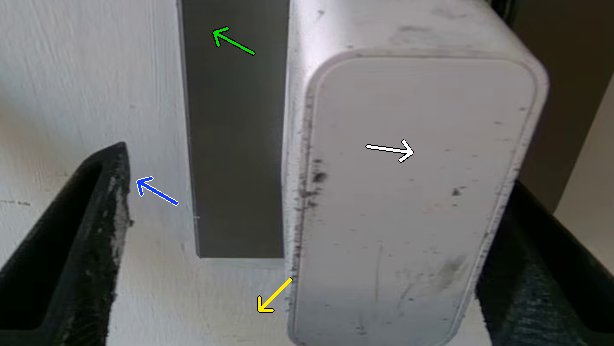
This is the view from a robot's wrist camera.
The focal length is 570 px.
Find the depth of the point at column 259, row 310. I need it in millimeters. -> About 166 mm.
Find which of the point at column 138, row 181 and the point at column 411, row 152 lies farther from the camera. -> The point at column 138, row 181.
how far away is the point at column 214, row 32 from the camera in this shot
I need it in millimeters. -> About 110 mm.
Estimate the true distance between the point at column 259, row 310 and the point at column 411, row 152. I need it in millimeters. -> About 103 mm.
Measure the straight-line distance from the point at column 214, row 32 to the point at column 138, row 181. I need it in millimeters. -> About 46 mm.
